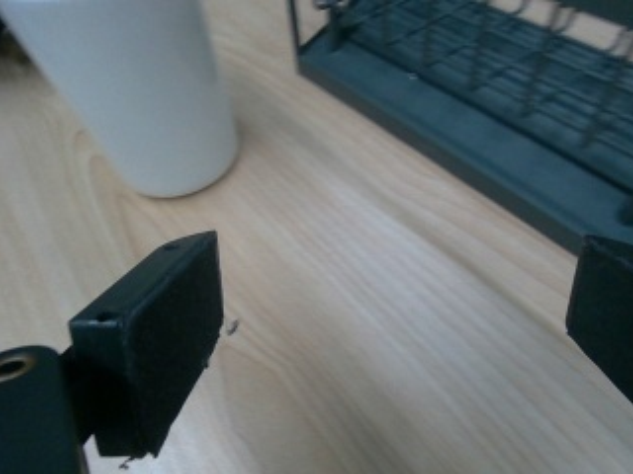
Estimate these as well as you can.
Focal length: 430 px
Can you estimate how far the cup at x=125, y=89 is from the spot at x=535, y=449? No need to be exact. approximately 20 cm
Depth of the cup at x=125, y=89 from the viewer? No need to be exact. approximately 17 cm
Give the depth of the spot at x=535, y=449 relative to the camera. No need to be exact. approximately 14 cm
